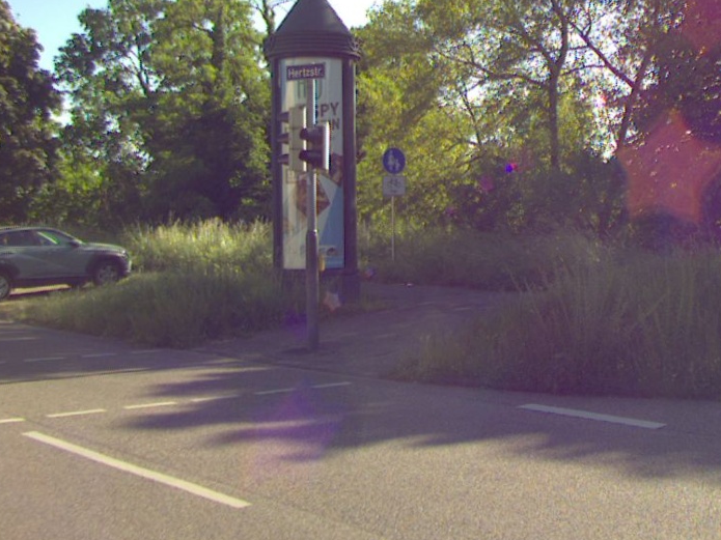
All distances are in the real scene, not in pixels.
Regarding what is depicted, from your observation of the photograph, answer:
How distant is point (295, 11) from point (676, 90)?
1270cm

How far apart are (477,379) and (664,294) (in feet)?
7.18

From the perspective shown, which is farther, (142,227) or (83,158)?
(83,158)

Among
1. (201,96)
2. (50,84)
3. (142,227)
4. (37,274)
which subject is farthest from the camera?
(50,84)

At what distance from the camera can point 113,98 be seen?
4922 centimetres

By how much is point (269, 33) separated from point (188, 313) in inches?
206

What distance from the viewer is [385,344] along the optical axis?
12959 millimetres

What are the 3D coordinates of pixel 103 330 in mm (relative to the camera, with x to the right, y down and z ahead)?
(-3882, 869, 15846)

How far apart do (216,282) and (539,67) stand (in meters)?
11.0

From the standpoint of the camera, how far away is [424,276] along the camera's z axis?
21173 millimetres

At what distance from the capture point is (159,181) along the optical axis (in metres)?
37.6

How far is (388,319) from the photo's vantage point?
48.6 feet

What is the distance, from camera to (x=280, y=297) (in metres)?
15.6

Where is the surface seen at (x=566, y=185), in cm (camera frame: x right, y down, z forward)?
(517, -204, 2538)

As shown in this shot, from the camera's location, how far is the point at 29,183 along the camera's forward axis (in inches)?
1802

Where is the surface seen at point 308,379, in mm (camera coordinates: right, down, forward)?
(-527, 1088, 10718)

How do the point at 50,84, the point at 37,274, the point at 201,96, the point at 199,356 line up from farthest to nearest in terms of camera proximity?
1. the point at 50,84
2. the point at 201,96
3. the point at 37,274
4. the point at 199,356

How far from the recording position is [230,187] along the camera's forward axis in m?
37.8

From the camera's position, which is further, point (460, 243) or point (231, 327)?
point (460, 243)

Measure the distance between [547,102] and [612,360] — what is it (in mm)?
18602

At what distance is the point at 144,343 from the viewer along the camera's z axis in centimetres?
1423

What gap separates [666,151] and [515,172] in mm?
5266

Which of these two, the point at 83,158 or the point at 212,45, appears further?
the point at 83,158
